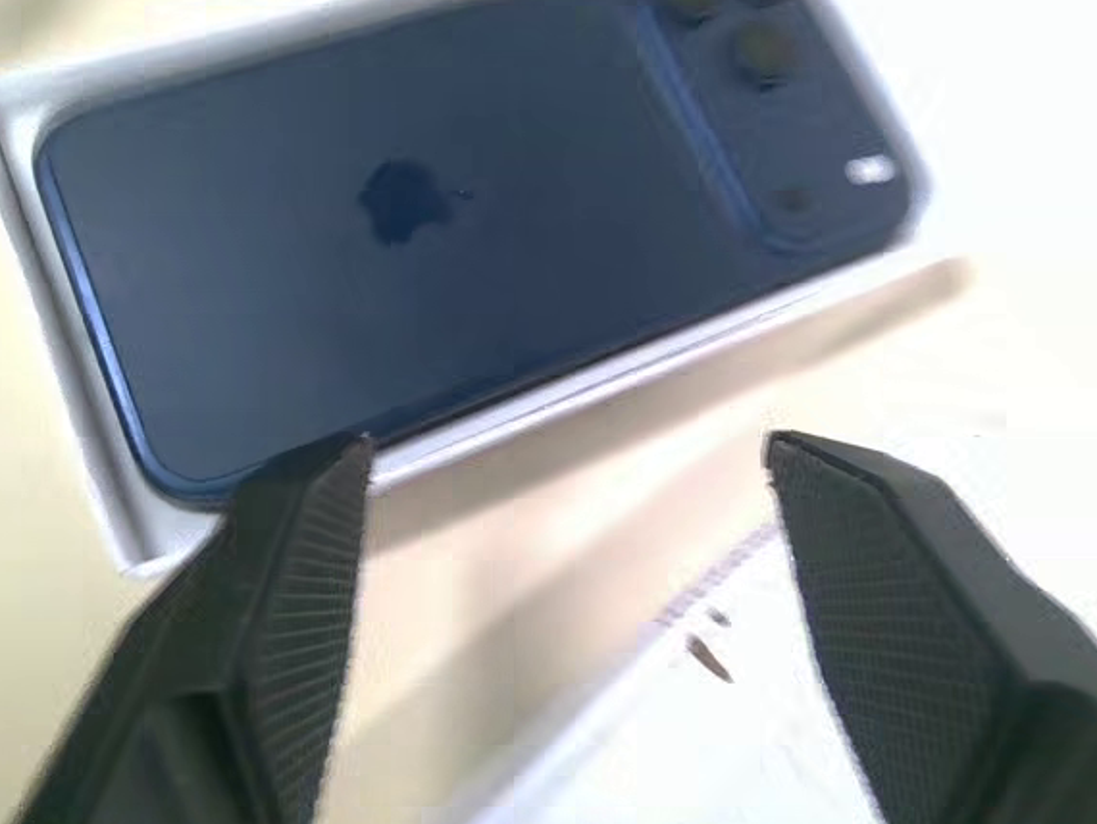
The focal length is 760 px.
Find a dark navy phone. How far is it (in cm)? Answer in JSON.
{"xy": [374, 231], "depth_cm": 13.7}
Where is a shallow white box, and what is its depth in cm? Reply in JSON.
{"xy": [153, 532], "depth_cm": 12.4}
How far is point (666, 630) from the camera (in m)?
0.135
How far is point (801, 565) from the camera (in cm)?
9.3
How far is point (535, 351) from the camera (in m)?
0.140
